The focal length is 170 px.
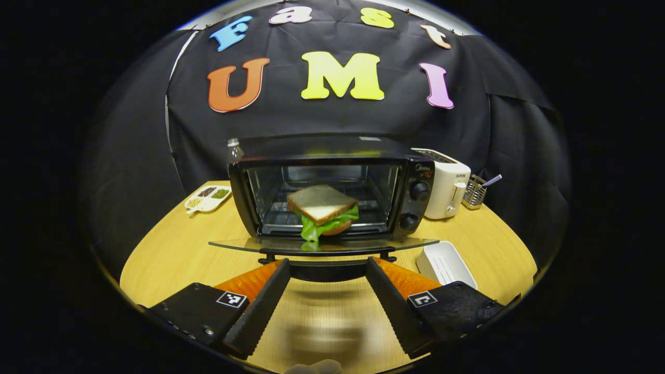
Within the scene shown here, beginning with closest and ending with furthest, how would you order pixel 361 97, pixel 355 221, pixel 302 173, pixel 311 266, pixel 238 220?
pixel 311 266, pixel 355 221, pixel 238 220, pixel 302 173, pixel 361 97

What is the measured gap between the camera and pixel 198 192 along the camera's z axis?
45.1 centimetres

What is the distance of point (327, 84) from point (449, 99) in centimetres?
58.4

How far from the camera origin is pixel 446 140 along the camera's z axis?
621 mm

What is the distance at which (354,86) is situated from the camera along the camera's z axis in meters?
0.54

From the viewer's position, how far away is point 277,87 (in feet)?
1.70

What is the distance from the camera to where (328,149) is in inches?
10.56

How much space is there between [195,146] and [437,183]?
3.039ft

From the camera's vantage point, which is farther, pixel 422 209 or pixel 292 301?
pixel 422 209

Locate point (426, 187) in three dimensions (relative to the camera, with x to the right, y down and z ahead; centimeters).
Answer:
(15.7, -0.4, 23.8)

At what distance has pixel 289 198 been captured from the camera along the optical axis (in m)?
0.32

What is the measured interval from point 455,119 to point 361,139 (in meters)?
0.63

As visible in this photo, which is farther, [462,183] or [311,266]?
[462,183]

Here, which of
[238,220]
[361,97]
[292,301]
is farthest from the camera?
[361,97]

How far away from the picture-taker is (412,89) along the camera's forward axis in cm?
53.0

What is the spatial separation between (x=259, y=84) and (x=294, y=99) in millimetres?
180

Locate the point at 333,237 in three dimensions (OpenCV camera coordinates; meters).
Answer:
(0.006, 0.098, 0.288)

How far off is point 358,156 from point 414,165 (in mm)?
90

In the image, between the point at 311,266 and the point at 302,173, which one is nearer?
the point at 311,266

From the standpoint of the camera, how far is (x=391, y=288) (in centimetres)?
8.5

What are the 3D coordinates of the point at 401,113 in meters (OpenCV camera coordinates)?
(0.296, -0.364, 0.581)

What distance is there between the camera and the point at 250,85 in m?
0.50

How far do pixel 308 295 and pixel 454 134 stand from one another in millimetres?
905
